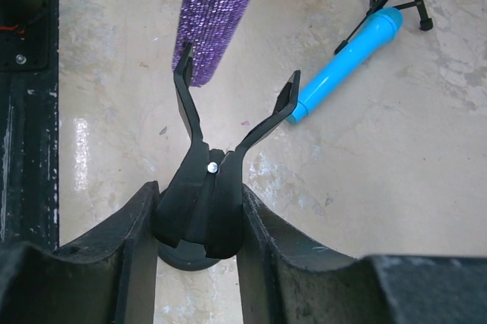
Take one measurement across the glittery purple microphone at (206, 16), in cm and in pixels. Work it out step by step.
Actual span ~ 3.4 cm
Edges: (182, 5), (234, 30)
Span in pixels = sqrt((234 - 182)**2 + (30 - 5)**2) = 58 px
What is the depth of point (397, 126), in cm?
45.8
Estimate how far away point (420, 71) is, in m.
0.487
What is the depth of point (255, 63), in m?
0.478
